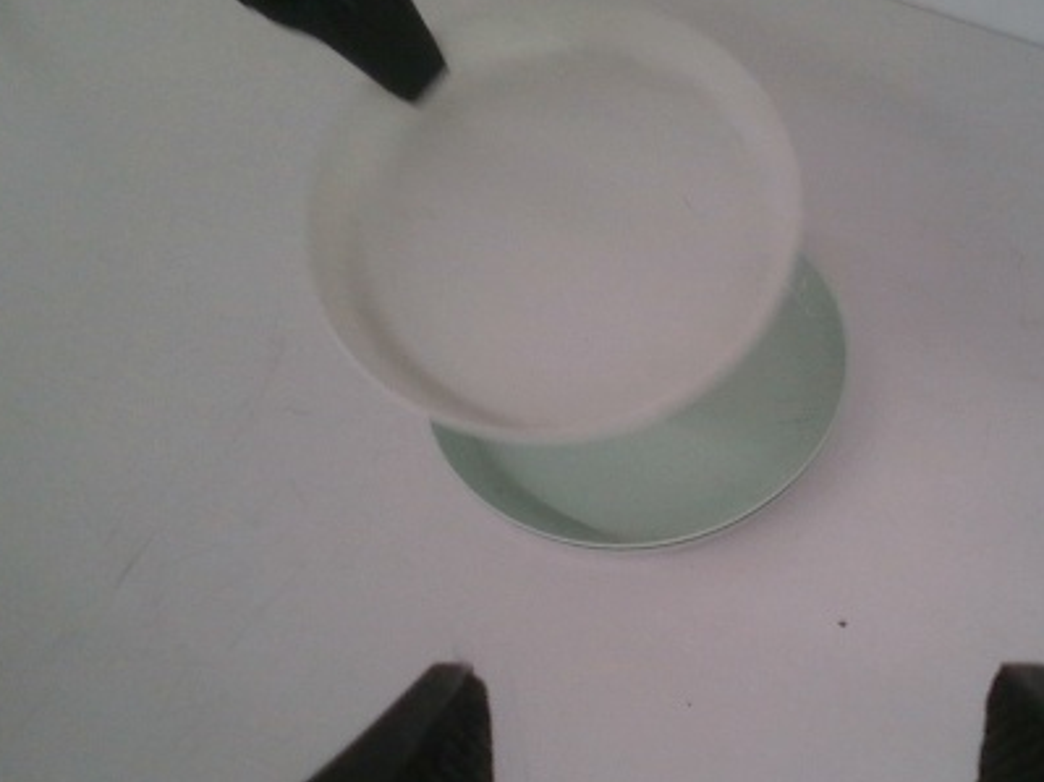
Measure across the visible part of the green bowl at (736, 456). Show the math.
Real span ~ 16.2 cm
Opposite edges: (501, 509), (844, 359)
Span in the image = sqrt((844 - 501)**2 + (509 - 359)**2) = 374 px
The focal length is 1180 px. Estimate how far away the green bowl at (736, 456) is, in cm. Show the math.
Depth = focal length * real span / span in the image = 1180 * 16.2 / 374 = 51.1 cm
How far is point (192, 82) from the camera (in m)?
0.647
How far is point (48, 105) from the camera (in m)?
0.650
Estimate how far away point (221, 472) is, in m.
0.527
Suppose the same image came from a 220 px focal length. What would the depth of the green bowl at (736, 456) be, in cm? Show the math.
Depth = focal length * real span / span in the image = 220 * 16.2 / 374 = 9.5 cm
